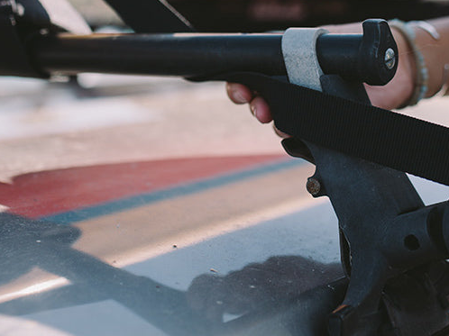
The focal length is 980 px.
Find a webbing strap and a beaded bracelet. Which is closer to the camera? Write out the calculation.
Webbing strap: at (387, 138), depth: about 49.6 cm
Beaded bracelet: at (417, 59), depth: about 67.8 cm
Compare the depths: 49.6 < 67.8
Answer: webbing strap
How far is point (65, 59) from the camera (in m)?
0.652
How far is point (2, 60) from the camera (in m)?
0.695
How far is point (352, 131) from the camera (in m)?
0.501
